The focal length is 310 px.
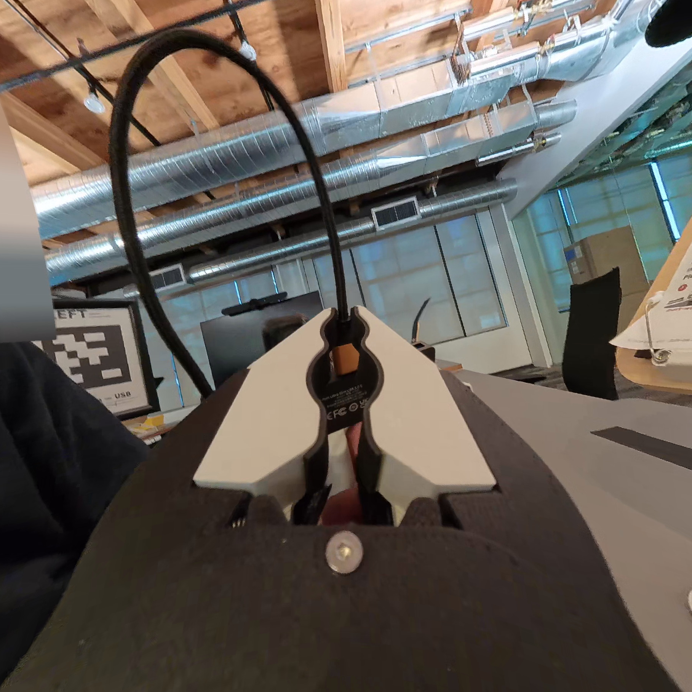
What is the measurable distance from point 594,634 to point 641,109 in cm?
519.3

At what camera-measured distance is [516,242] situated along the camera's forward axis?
4.866 m

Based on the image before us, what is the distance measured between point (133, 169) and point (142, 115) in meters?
0.560

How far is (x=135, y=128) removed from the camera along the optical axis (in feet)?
9.173

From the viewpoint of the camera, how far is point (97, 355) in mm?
739

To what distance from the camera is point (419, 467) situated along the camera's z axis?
67mm

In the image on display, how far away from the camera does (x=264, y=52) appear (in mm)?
2442

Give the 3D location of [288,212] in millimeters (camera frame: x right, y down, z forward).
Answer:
(-675, -1567, 3558)

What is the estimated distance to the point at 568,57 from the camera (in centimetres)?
246.6

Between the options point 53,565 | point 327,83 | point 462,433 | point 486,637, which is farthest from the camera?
point 327,83

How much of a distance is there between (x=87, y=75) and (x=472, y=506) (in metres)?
3.518

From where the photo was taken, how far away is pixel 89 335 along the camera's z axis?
0.734 m

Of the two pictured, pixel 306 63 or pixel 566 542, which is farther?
pixel 306 63

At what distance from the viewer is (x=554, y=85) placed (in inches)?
131.54

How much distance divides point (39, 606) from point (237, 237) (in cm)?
529.8

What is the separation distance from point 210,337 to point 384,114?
322.2cm

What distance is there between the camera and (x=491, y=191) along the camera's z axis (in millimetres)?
4560

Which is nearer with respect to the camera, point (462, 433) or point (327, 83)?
point (462, 433)

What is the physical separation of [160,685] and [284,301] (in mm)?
4180

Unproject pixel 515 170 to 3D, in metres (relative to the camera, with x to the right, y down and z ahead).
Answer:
(2.488, -2.591, 4.495)

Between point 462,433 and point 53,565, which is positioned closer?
point 462,433

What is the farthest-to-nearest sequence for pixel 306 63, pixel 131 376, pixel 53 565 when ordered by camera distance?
pixel 306 63 → pixel 131 376 → pixel 53 565

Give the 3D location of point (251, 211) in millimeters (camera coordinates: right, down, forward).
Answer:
(-1069, -1515, 3416)
